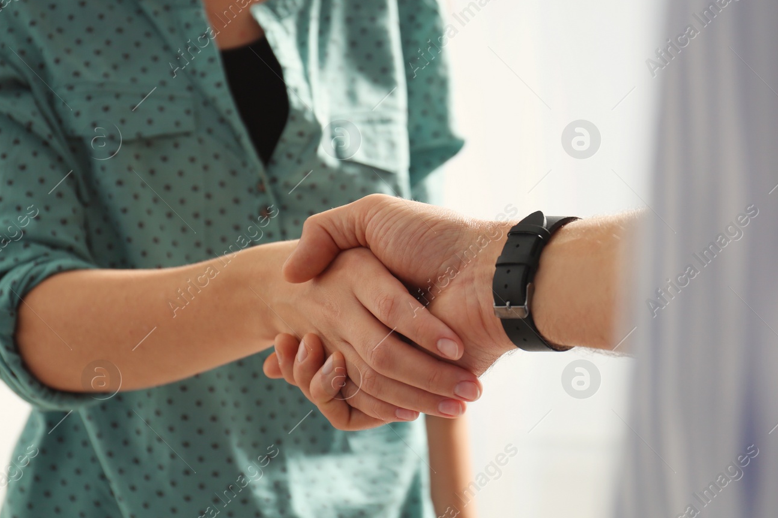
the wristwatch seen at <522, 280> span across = 1.9 centimeters
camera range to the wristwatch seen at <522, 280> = 43.0 centimeters
